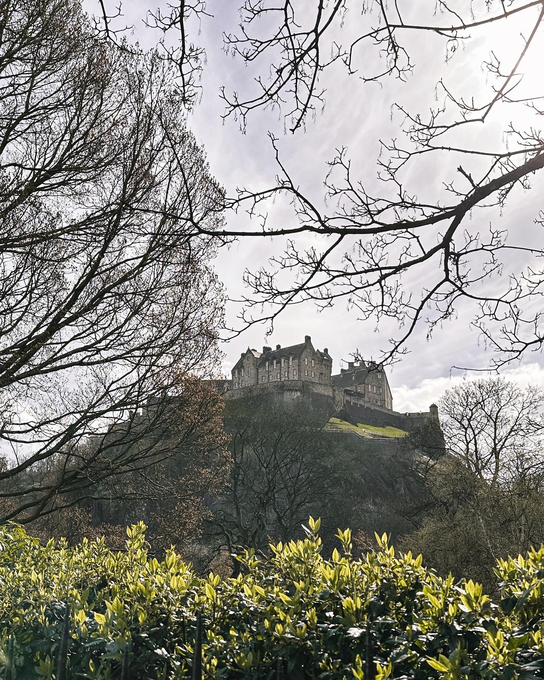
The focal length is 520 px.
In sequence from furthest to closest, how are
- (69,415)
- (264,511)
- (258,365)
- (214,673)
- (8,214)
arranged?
1. (258,365)
2. (264,511)
3. (69,415)
4. (8,214)
5. (214,673)

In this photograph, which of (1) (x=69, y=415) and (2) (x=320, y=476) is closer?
(1) (x=69, y=415)

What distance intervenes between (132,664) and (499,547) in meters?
13.6

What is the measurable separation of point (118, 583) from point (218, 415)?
22.9 feet

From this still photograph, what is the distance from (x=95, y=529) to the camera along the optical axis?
57.6ft

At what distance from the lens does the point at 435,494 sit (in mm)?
20750

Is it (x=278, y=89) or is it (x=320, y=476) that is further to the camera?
(x=320, y=476)

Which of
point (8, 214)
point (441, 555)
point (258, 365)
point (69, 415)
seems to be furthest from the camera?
point (258, 365)

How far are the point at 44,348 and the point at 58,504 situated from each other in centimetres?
1643

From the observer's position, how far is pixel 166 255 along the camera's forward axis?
6188mm

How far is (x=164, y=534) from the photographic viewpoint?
1672 cm

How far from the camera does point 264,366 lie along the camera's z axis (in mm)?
63406

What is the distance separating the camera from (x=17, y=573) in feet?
12.2

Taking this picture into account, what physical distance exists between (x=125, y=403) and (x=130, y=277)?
1.69 m

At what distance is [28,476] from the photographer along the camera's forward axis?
80.3ft

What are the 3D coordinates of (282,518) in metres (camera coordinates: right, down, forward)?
(0.50, 8.97, 25.91)

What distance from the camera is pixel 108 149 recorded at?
593 centimetres

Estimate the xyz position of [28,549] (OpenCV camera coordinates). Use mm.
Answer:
(-2211, 1900, 4684)

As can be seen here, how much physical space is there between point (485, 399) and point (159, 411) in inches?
803

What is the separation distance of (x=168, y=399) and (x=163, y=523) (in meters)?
10.2

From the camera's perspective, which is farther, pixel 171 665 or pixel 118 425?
pixel 118 425

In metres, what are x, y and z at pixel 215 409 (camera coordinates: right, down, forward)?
(-1.00, 1.24, 9.17)

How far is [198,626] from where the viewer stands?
2021 millimetres
